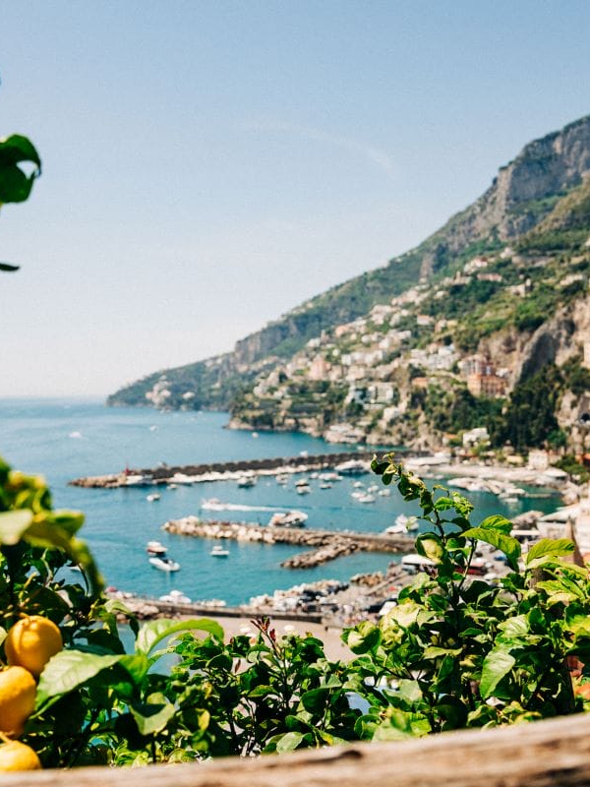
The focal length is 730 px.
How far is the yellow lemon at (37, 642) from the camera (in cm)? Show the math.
Opposite edges: (35, 615), (35, 675)
Actual span ~ 6.0 cm
Apparent span = 675 - 615 = 60 px
Depth = focal length * actual span / apparent span = 730 * 6.0 / 60 = 73.0 cm
